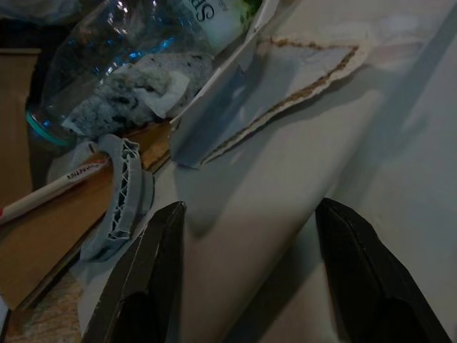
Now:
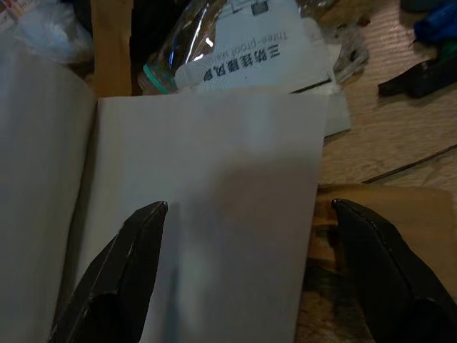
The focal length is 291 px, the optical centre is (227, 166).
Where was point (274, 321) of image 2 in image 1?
out of view
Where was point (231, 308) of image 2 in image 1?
out of view
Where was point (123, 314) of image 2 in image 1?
on the gripper
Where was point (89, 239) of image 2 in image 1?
out of view
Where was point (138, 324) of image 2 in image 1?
on the gripper
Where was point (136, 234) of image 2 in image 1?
on the gripper
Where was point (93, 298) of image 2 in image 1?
on the gripper
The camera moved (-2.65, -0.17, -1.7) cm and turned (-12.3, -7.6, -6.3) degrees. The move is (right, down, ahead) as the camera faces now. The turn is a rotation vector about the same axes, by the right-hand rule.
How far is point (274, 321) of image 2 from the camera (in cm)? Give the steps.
In image 1: out of view, so can't triangulate
Depth ≈ 10.0 cm
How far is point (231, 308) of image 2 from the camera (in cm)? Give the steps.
In image 1: out of view, so can't triangulate
Depth ≈ 10.5 cm
